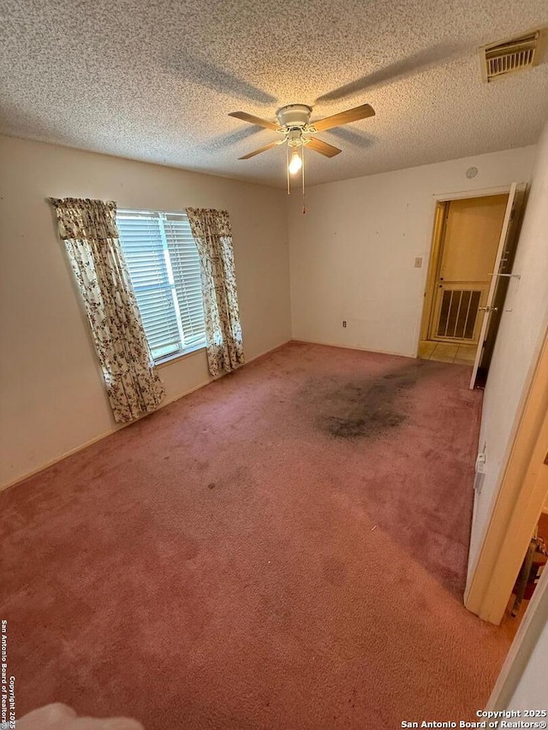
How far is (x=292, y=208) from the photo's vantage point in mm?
4422

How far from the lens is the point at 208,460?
7.70ft

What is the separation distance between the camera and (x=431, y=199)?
3.45 meters

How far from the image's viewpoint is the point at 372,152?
2760 millimetres

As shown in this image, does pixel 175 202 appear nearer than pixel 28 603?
No

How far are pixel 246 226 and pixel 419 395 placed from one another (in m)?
2.98

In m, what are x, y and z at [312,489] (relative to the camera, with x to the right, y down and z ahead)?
(0.27, 0.86, 2.02)

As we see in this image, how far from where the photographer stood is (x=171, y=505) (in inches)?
77.2

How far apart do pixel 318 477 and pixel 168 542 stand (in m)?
1.06

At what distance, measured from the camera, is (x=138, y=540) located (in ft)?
5.70

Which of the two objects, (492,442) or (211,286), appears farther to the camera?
(211,286)

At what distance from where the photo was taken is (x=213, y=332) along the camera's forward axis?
11.8 ft

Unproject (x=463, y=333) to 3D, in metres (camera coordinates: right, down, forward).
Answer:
(2.91, -0.49, 4.47)

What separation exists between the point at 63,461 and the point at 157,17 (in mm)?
2834

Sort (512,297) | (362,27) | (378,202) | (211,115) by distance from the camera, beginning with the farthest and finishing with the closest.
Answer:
(378,202) > (512,297) > (211,115) > (362,27)

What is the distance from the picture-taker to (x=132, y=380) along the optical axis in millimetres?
2803

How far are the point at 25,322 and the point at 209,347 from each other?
1.79 m

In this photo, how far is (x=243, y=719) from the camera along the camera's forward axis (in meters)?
1.04

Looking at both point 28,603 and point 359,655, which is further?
point 28,603

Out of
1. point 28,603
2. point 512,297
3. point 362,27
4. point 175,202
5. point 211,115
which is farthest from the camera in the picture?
point 175,202

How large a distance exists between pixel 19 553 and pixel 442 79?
11.5 feet

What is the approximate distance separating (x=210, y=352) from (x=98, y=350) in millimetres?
1293

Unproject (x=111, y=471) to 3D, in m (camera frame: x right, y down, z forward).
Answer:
(-1.29, 0.84, 2.31)
